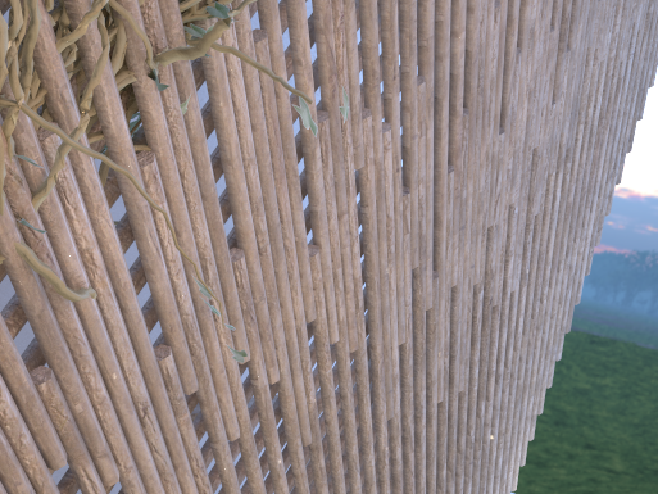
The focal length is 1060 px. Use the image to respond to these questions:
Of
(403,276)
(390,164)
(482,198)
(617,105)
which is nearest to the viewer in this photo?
(390,164)

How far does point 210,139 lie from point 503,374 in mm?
1286

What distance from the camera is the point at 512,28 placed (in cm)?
292

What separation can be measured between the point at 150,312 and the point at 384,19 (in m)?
0.76

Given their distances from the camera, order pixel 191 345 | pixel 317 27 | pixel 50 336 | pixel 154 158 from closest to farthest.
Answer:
1. pixel 50 336
2. pixel 154 158
3. pixel 191 345
4. pixel 317 27

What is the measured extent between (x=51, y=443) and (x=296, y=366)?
796 mm

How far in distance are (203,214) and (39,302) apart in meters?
0.39

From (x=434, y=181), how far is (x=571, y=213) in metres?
1.52

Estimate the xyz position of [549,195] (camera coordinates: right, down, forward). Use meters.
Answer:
(0.68, -0.13, 3.72)

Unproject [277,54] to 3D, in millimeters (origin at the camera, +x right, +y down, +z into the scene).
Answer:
(-83, -267, 1852)

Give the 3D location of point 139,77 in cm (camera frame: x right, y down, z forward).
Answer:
(-24, -20, 153)

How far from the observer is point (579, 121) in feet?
12.5

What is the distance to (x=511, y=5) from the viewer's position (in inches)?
113

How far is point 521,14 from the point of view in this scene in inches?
117

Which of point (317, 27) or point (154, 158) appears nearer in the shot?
point (154, 158)

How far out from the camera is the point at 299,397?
224cm

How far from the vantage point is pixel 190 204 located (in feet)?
5.56

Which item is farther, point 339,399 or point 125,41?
point 339,399

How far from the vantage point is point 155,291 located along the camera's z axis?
5.45 feet

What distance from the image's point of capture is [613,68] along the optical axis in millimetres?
4049

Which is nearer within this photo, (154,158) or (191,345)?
(154,158)

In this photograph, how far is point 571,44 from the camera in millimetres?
3446

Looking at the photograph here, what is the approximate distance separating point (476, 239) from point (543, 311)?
3.65 ft
